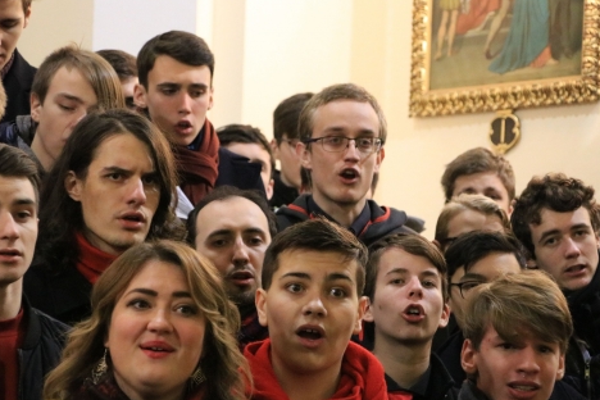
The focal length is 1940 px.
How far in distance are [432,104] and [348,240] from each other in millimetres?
7339

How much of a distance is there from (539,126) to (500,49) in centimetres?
71

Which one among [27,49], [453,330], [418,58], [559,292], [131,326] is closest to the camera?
[131,326]

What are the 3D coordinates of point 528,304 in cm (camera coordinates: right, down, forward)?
(67, 31, 569)

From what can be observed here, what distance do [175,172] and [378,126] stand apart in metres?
1.07

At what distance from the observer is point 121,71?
8.06 meters

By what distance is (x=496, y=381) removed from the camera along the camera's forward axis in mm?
5606

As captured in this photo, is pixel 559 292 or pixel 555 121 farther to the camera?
pixel 555 121

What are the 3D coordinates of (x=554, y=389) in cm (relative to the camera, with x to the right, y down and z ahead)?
(83, 62, 633)

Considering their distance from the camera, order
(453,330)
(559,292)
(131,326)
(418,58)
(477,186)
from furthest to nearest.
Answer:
(418,58) > (477,186) > (453,330) > (559,292) > (131,326)

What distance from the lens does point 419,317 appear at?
241 inches

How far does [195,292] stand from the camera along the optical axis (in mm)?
4982

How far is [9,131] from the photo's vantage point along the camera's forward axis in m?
7.12

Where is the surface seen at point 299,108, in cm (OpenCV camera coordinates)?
(0, -43, 898)

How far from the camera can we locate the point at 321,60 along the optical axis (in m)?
13.3

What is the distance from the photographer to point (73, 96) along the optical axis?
272 inches

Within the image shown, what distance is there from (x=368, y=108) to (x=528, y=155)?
470 cm

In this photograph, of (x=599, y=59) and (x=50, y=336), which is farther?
(x=599, y=59)

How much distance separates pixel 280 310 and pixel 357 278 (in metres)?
0.27

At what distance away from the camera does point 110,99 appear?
23.0 ft

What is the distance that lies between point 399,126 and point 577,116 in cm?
207

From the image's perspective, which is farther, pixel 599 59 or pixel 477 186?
pixel 599 59

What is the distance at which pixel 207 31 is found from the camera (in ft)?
39.9
